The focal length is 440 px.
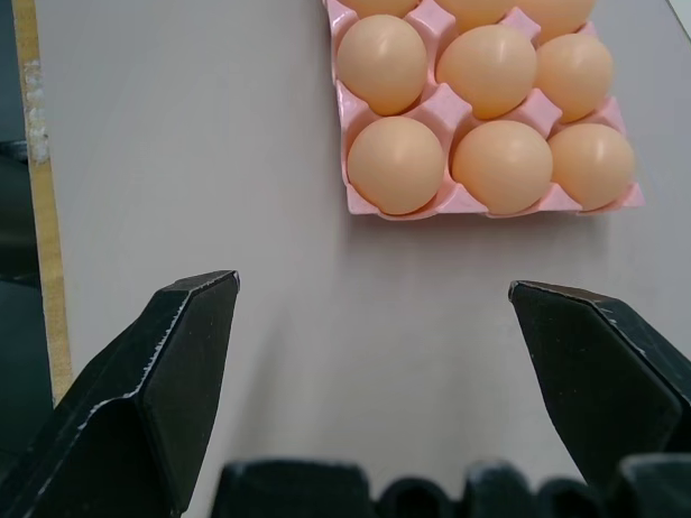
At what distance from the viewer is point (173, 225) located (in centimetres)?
18.1

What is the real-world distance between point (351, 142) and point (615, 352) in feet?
0.450

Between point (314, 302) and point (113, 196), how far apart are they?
94 mm

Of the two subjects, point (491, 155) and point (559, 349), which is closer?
point (559, 349)

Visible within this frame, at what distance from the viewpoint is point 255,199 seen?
19.0 cm

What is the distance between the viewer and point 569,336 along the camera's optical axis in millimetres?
80

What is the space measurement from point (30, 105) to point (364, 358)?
0.178 metres

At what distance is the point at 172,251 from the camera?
178mm

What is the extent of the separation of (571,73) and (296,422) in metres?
0.187

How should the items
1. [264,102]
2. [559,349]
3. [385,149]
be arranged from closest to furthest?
[559,349]
[385,149]
[264,102]

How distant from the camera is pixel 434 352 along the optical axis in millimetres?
177

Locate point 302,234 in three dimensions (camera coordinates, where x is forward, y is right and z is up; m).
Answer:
(0.188, -0.018, 0.010)

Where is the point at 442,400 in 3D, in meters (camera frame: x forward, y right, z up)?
(0.169, 0.037, -0.054)

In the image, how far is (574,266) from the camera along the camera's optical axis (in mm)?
200

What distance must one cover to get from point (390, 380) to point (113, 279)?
115 millimetres

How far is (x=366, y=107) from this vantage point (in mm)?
184

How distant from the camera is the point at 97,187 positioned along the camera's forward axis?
7.19 inches

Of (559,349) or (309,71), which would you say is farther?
(309,71)

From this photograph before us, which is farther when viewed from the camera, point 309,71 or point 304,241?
point 309,71

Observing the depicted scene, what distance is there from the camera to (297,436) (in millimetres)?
159

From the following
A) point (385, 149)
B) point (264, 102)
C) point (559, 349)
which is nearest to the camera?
point (559, 349)

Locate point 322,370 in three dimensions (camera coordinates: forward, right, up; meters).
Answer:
(0.168, -0.009, -0.043)

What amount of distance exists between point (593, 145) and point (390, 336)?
0.383ft
